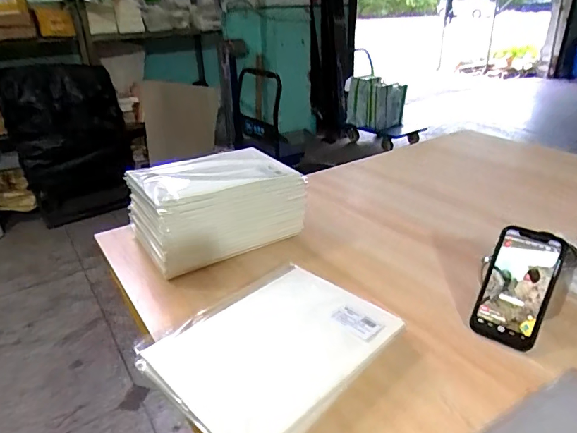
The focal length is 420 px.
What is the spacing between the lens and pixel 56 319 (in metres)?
1.78

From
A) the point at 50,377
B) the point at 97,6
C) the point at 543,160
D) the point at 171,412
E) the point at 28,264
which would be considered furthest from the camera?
the point at 97,6

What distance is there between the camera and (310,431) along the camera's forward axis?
0.43 metres

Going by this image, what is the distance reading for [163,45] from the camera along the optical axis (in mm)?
2323

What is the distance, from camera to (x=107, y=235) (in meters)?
0.84

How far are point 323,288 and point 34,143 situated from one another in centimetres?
227.8

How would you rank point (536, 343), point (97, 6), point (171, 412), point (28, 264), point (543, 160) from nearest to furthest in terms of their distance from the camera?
point (536, 343), point (543, 160), point (171, 412), point (28, 264), point (97, 6)

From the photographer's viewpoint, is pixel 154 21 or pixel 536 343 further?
pixel 154 21

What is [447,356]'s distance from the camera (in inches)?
20.67

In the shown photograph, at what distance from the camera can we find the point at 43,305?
1873 millimetres

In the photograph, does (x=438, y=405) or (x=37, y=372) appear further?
(x=37, y=372)

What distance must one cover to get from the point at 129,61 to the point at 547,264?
2.52 meters

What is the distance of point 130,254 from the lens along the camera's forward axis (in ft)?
2.51

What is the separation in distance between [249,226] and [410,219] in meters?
0.34

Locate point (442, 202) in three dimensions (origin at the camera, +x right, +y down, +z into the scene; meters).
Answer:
(0.325, -0.030, 0.883)

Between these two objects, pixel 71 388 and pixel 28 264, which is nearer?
pixel 71 388

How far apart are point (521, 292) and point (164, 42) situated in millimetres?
2264

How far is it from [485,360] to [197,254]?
445 mm

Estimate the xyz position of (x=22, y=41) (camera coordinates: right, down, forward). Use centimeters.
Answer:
(-127.7, -83.7, 200.8)

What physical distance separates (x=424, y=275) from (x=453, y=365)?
191 millimetres

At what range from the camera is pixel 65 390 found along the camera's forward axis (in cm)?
149.6

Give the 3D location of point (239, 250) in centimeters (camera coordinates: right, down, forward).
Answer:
(-8.6, 6.0, 73.1)

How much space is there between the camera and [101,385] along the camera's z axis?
4.935 feet
